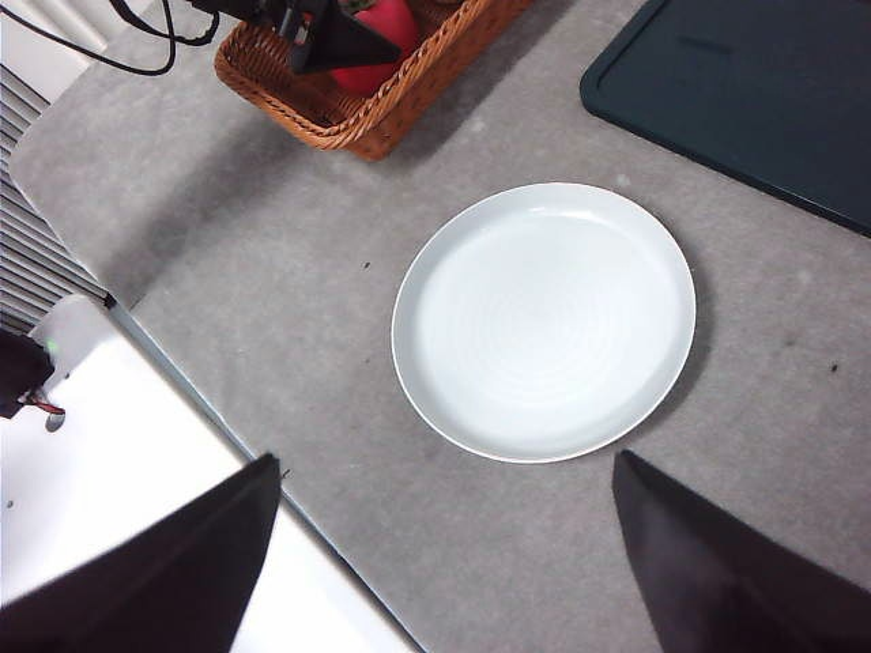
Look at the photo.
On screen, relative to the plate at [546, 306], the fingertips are lower.
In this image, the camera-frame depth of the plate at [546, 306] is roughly 0.386 m.
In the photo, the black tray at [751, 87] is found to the right of the gripper.
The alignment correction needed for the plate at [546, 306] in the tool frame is 0.063 m to the right and 0.057 m down.
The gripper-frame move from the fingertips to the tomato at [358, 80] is 0.068 m to the left, 0.076 m up and 0.408 m forward.
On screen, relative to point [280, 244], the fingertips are lower.
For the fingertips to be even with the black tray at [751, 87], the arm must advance 0.321 m.
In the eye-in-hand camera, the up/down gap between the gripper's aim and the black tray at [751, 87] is 0.071 m up.
